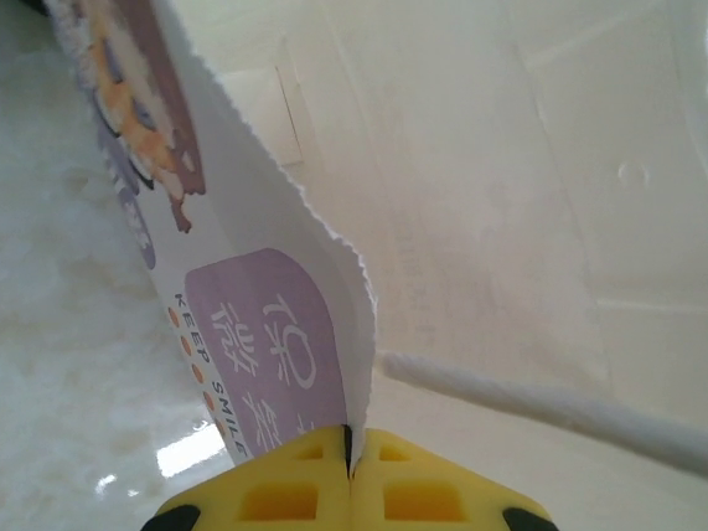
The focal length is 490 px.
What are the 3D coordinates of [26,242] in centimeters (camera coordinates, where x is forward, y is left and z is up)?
(28.5, 19.4, 1.4)

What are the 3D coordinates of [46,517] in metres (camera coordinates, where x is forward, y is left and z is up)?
(0.292, 0.190, -0.156)

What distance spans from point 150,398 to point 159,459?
4.2cm

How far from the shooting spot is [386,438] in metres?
0.085

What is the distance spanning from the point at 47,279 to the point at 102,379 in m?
0.069

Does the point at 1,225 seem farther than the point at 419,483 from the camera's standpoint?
Yes

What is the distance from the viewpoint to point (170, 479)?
0.319 metres

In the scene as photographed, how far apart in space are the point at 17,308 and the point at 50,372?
0.141 ft

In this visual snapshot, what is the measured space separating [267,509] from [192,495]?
0.012m

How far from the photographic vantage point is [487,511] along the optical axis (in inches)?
2.49

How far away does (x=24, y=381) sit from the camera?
0.937ft

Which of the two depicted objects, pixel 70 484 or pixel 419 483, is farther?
pixel 70 484

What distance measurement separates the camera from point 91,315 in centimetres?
29.9

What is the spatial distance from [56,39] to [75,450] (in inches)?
9.86

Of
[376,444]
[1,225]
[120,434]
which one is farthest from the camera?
[120,434]

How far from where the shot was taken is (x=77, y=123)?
29.3 cm

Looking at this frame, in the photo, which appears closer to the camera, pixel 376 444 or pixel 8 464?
pixel 376 444

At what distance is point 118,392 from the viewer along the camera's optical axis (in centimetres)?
30.6

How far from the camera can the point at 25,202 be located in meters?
0.284

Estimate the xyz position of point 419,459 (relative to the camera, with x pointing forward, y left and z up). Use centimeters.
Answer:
(7.7, -1.1, -3.1)

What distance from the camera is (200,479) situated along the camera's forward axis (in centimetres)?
32.7

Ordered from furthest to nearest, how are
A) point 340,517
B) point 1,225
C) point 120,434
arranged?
point 120,434 > point 1,225 > point 340,517

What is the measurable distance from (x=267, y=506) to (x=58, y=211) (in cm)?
28.2
